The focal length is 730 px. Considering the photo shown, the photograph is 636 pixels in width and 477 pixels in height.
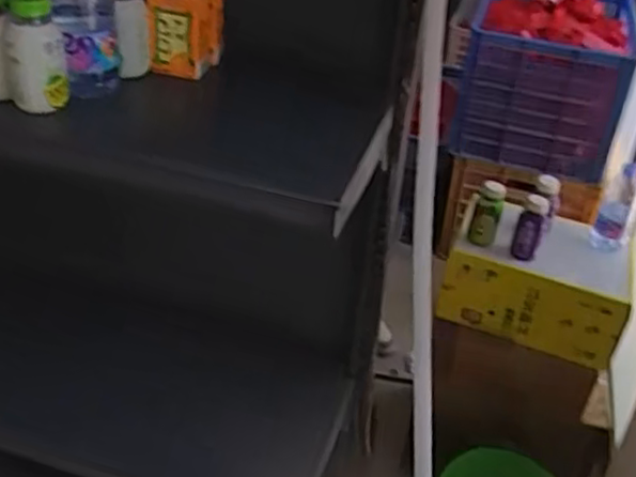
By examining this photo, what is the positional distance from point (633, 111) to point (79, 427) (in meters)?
1.688

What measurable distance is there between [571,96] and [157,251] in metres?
1.420

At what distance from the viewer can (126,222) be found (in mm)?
1254

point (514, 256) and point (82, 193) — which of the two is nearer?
point (82, 193)

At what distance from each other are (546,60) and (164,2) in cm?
148.5

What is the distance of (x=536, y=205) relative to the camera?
4.749ft

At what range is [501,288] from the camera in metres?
1.486

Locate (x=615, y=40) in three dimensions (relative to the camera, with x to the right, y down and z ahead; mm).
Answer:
(851, -567, 2044)

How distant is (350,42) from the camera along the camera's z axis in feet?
3.298

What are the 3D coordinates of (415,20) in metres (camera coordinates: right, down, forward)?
(0.125, -0.279, 0.918)

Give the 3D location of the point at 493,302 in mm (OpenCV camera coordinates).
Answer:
(359, 128, 1517)

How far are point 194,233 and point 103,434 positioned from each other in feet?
1.162

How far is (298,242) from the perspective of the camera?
1198mm

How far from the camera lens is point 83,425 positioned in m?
1.229

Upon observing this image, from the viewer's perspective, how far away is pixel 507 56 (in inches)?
82.87

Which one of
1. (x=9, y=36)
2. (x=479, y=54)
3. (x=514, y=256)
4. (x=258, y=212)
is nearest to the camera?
(x=9, y=36)

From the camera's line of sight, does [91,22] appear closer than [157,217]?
Yes

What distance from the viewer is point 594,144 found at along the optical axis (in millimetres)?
2164

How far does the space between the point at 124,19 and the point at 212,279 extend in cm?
54.0

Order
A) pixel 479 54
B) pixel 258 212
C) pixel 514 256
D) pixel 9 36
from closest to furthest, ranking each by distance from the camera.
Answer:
pixel 9 36
pixel 258 212
pixel 514 256
pixel 479 54

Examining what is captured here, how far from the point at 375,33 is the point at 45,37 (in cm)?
42.4

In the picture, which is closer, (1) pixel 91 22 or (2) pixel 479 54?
(1) pixel 91 22

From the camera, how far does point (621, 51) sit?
2.009 m
